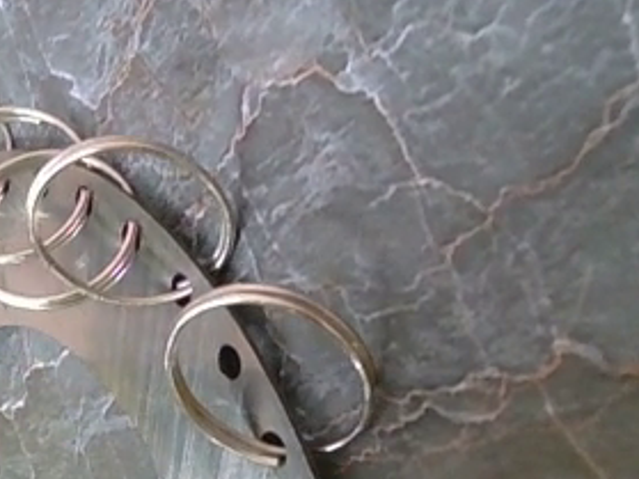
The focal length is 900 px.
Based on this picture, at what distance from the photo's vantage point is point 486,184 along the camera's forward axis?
0.080m

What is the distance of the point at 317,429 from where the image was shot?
0.098m

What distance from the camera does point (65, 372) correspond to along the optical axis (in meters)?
0.136

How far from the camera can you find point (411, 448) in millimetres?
89

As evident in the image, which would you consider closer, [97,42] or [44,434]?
[97,42]

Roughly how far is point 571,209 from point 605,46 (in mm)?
13

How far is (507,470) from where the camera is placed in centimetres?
8.1

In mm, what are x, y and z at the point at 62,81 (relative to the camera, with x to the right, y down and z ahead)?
(-36, -22, 126)

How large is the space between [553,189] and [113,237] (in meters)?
0.062

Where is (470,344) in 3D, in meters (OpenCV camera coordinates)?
(0.014, 0.010, 0.083)

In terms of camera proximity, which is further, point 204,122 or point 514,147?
point 204,122

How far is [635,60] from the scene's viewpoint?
0.228 feet

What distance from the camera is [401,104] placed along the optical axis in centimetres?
8.5

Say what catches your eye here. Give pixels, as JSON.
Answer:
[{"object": "keyring", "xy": [221, 432]}]

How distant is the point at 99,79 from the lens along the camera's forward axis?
11.9 cm

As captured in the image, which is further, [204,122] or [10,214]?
[10,214]

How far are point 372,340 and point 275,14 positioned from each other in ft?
0.115
